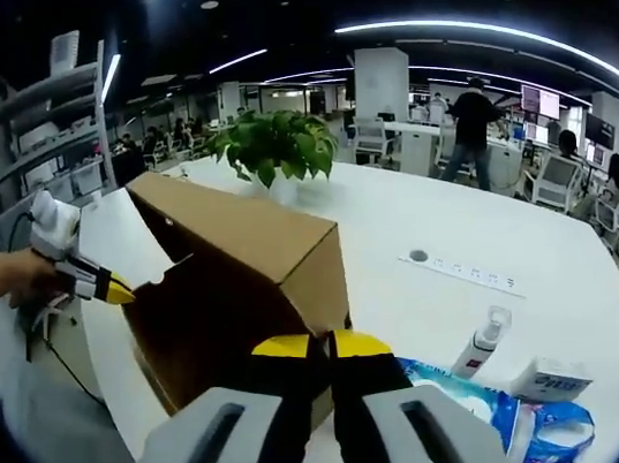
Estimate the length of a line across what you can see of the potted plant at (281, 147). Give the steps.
Actual size ≈ 28.4 cm
Edges: (241, 179), (318, 119)
Size in the image = √((318 - 241)² + (179 - 119)²) = 98 px
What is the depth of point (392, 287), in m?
0.403
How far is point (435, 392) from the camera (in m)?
0.052
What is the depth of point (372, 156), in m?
3.416
